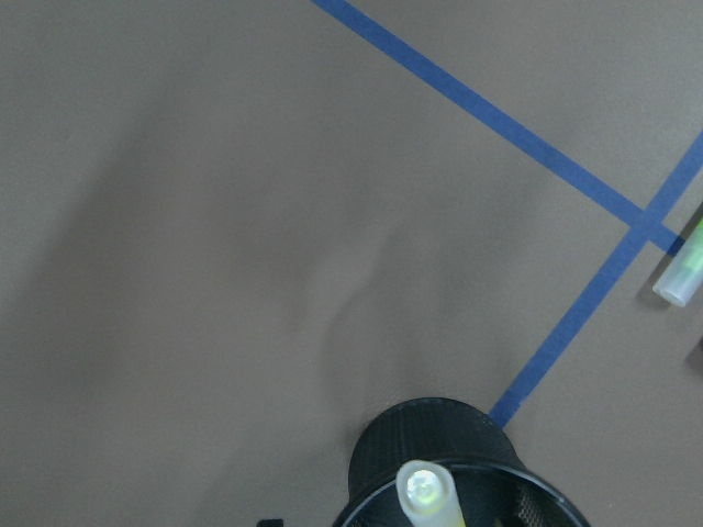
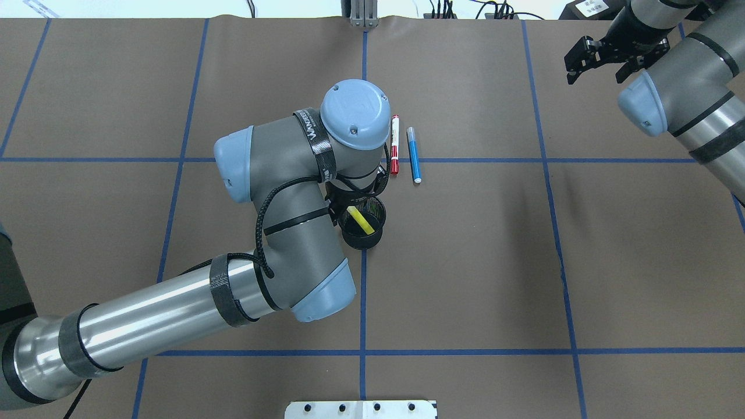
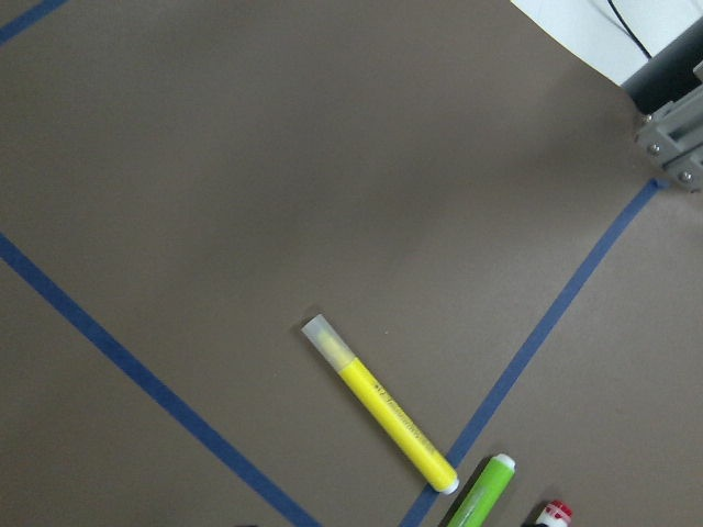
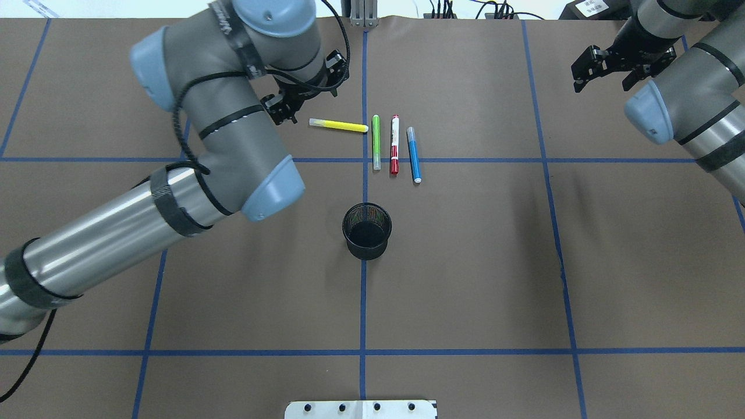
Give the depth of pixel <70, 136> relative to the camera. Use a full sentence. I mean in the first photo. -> Seen from the camera, pixel <70, 136> lies at a depth of 10.4 inches.
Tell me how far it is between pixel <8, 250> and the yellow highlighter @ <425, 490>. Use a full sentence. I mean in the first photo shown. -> The direct distance between pixel <8, 250> and the yellow highlighter @ <425, 490> works out to 9.6 inches.
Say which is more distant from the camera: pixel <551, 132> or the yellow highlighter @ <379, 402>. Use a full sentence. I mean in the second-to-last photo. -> Of the pair pixel <551, 132> and the yellow highlighter @ <379, 402>, the one farther out is pixel <551, 132>.
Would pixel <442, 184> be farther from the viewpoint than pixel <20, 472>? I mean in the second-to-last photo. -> yes
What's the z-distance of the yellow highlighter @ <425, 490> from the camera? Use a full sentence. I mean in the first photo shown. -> The distance between the lens and the yellow highlighter @ <425, 490> is 5.8 inches.
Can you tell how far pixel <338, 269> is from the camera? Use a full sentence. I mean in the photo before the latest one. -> Pixel <338, 269> sits 13.3 inches from the camera.
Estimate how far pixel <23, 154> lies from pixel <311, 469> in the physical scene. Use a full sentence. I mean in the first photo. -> The segment joining pixel <311, 469> and pixel <23, 154> has a length of 8.7 inches.
